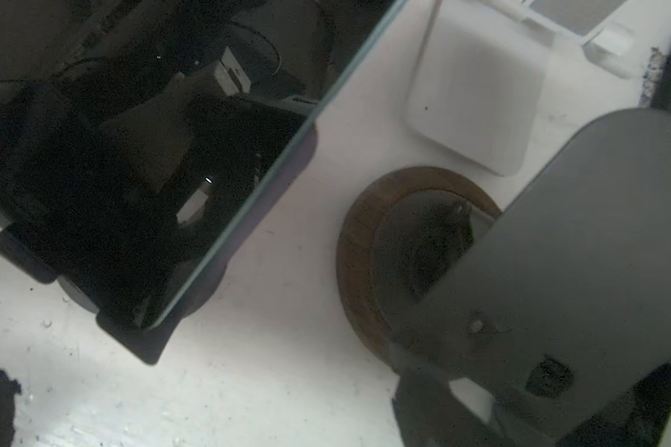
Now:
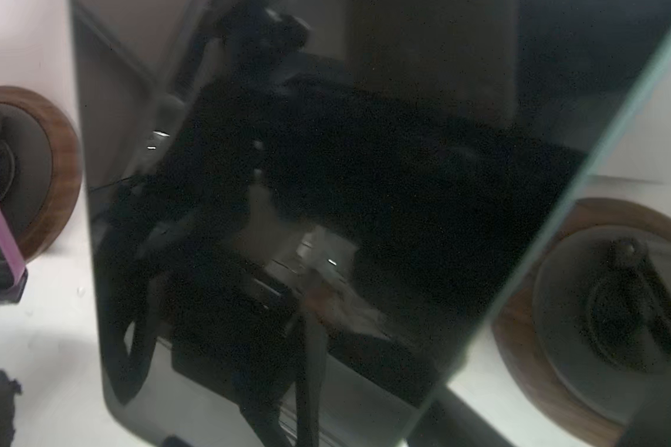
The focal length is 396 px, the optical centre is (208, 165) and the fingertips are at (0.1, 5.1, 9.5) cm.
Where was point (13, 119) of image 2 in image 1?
out of view
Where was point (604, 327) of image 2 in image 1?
[420, 268]
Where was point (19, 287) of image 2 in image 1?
out of view
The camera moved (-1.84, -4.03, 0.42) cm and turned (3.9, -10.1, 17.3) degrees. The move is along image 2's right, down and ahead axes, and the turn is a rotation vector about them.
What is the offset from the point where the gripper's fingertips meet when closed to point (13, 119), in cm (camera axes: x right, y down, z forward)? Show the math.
Same point in image 1: out of view, so can't triangulate
Depth ≈ 20.5 cm
Right of the camera ≈ -10.1 cm
Down from the camera ≈ -2.2 cm
Offset = (right, down, depth) - fingertips = (-10.1, -2.2, 20.5) - (0.1, 5.1, 9.5) = (-10.2, -7.3, 11.0) cm
Would closing now pinch that exact spot? no
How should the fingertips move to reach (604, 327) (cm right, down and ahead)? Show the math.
Same point in image 1: (420, 268)
Lens distortion: small
Corrected for the turn = (420, 268) rotated by (-3.9, 10.1, -17.3) degrees = (554, 223)
Parallax in y = 223 - 327 = -104 px
Pixels from centre = 223 - 165 = 58 px
Depth = (focal length * move down - pixels from centre * move ahead) / parallax = (396 * (-4.03) - 58 * 0.42) / (-104) = (-1595.88 - 24.36) / (-104) = -1620.24 / (-104) = 15.6 cm
Right of the camera ≈ 15.7 cm
Down from the camera ≈ 6.0 cm
Offset = (right, down, depth) - fingertips = (15.7, 6.0, 15.6) - (0.1, 5.1, 9.5) = (15.6, 0.9, 6.1) cm
Would closing now pinch that exact spot? no
